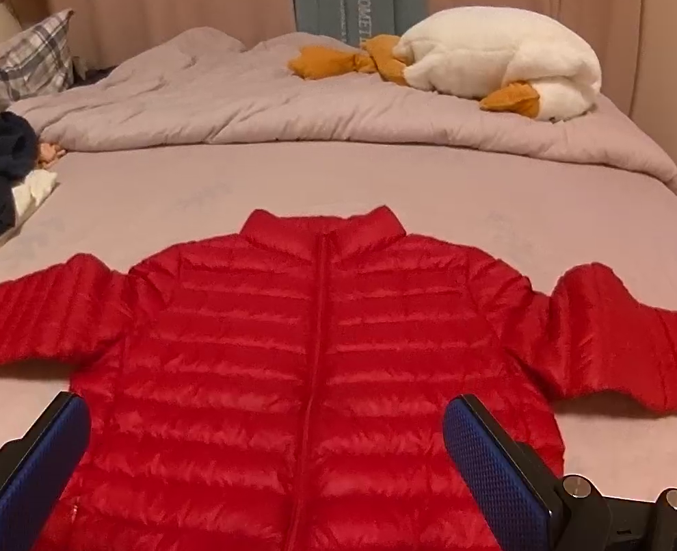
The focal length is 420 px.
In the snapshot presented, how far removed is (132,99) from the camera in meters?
0.860

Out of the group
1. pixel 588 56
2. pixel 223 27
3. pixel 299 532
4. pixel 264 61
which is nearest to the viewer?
pixel 299 532

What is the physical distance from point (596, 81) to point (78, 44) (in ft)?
5.607

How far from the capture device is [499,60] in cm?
73.0

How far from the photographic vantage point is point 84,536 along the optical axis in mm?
208

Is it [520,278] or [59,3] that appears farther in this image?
[59,3]

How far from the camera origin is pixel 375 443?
276mm

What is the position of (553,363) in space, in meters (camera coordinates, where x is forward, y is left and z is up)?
(0.309, -0.179, -0.070)

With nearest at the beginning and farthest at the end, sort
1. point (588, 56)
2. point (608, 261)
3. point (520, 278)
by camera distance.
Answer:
point (520, 278), point (608, 261), point (588, 56)

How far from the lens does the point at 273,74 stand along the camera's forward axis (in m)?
0.982

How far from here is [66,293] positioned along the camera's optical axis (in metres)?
0.358

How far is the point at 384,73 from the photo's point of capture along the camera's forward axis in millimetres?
875

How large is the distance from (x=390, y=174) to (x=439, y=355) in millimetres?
384

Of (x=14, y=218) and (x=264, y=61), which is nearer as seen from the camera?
(x=14, y=218)

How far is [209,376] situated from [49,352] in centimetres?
15.0

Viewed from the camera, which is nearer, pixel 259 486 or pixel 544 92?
pixel 259 486

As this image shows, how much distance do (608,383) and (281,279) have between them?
0.323 meters

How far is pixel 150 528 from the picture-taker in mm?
218

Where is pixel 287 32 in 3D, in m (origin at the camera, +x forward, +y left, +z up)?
(1.263, 0.144, 0.828)

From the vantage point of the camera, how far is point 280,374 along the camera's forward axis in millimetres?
327

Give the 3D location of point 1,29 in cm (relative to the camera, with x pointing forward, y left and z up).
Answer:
(96.9, 117.9, 92.5)

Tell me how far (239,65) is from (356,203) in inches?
30.18

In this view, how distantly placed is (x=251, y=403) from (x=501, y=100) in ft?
2.427
